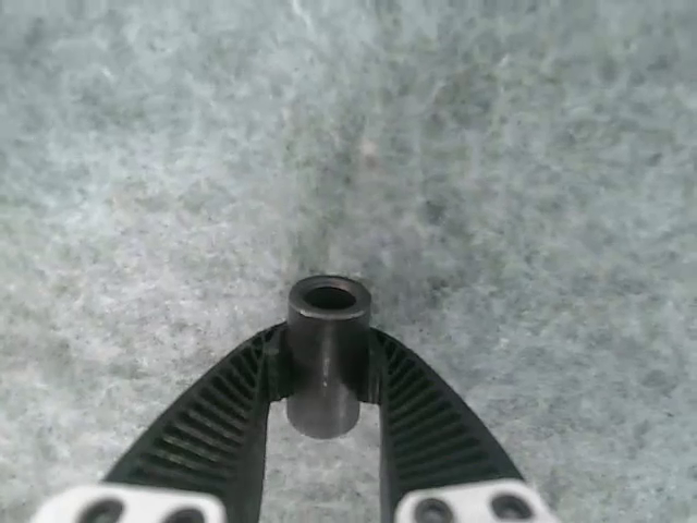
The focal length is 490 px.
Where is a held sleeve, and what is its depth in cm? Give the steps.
Location: (328, 376)
Endpoints: (327, 438), (328, 276)
Apparent span = √((328 - 327)² + (438 - 276)²) = 162 px
True span ≈ 3.9 cm
Distance from the camera = focal length · true span / apparent span = 490 · 3.9 / 162 = 11.8 cm
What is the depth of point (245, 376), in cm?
10.7
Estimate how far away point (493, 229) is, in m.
0.13
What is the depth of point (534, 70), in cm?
11.7
